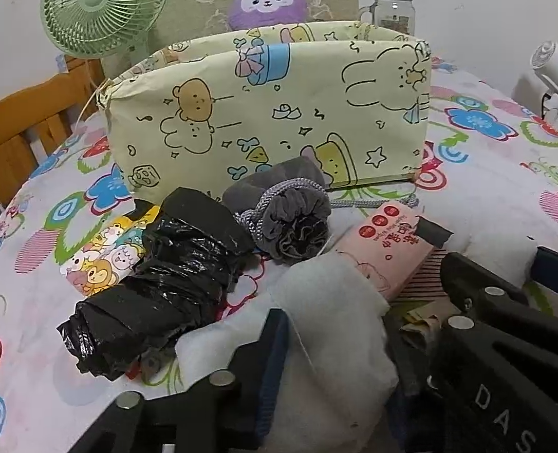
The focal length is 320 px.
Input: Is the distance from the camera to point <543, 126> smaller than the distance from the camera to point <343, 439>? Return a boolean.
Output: false
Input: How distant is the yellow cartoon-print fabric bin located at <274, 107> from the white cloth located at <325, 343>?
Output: 12.5 centimetres
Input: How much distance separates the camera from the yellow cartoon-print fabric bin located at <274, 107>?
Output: 16.2 centimetres
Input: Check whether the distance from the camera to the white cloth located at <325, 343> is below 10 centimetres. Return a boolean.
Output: true
